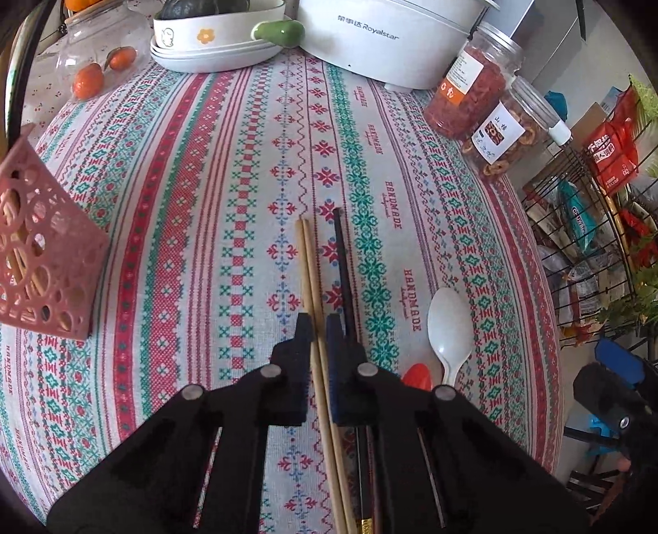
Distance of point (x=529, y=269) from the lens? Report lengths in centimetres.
That's 18.5 cm.
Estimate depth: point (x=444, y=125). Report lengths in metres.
0.224 m from the camera.
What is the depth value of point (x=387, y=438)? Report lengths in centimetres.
Looks like 4.9 cm.
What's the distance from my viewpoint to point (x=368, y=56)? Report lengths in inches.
I'd say 7.9 in.
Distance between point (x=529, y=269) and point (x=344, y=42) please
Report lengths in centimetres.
~30.0 cm
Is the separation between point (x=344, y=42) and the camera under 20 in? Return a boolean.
True
